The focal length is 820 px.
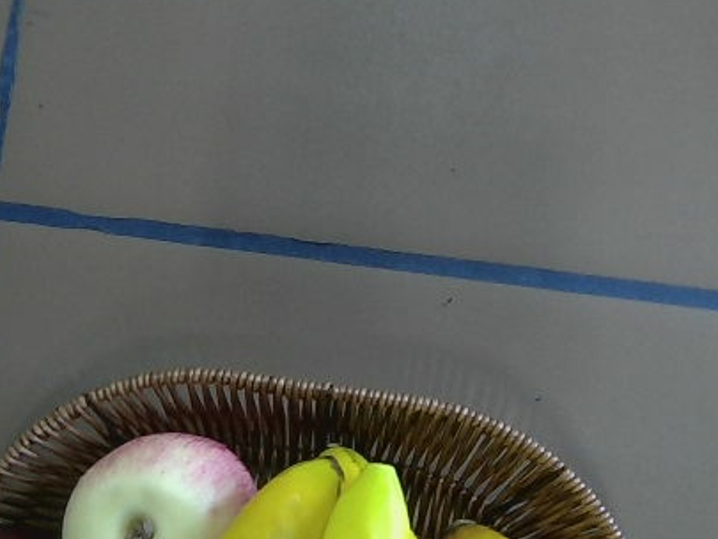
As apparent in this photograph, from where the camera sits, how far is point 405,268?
0.412 m

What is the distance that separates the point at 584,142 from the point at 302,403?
0.195 meters

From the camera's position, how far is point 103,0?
44.0cm

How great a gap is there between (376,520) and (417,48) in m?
0.248

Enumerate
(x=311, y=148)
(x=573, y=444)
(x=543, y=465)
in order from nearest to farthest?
(x=543, y=465)
(x=573, y=444)
(x=311, y=148)

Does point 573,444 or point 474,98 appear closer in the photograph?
point 573,444

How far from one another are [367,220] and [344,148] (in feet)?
0.131

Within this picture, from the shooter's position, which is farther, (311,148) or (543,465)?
(311,148)

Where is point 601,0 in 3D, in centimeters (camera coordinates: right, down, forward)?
(12.5, -13.9, 43.3)

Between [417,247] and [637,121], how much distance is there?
0.129 metres

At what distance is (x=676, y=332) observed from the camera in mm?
404

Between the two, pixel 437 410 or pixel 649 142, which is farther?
pixel 649 142

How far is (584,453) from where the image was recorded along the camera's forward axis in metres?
0.395

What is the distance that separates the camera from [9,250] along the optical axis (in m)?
0.419

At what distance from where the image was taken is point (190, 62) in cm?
43.3

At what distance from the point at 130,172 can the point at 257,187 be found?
67 mm

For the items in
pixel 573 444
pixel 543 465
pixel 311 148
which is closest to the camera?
pixel 543 465

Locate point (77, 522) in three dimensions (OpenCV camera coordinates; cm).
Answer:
(-11.3, 10.1, 32.3)

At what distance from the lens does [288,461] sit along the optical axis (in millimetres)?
385

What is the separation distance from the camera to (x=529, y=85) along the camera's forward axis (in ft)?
1.399

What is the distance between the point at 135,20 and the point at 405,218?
0.177m

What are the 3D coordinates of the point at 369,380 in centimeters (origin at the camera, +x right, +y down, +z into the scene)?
(0.5, 5.5, 40.4)

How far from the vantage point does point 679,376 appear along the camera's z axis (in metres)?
0.400
